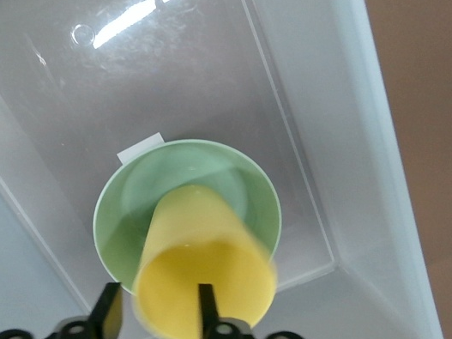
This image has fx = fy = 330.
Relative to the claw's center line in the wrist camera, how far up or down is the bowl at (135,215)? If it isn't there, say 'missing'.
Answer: up: 2.2cm
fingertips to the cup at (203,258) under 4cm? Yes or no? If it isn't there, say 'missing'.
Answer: no
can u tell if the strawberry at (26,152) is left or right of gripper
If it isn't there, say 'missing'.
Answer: missing
